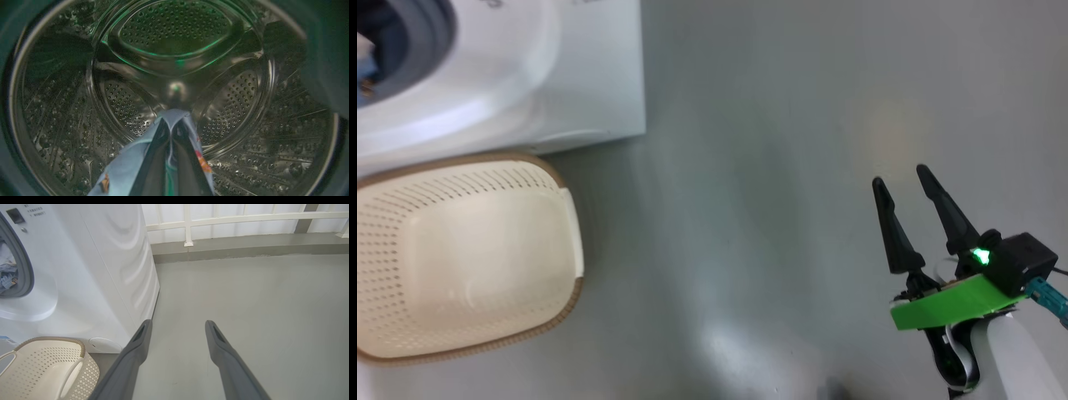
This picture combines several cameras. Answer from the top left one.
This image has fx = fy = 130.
What is the depth value of point (x=319, y=133)? Use cm. Use a full sentence. Answer: Point (x=319, y=133) sits 24.7 centimeters from the camera.
